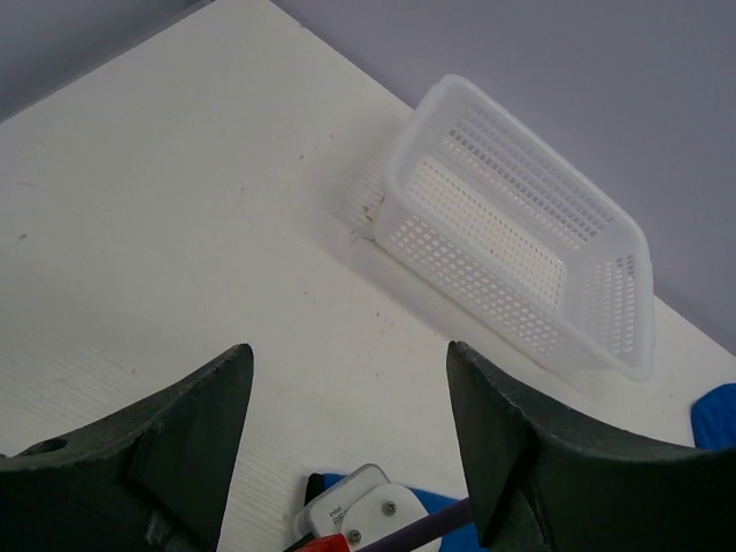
- deeper object, the spot at pixel (284, 510) vs the spot at pixel (428, 367): The spot at pixel (428, 367).
- the spot at pixel (322, 217) camera range: 0.476 meters.
- estimated depth of the spot at pixel (426, 275): 0.486 meters.
- the spot at pixel (376, 512) depth (from camera): 0.184 meters.
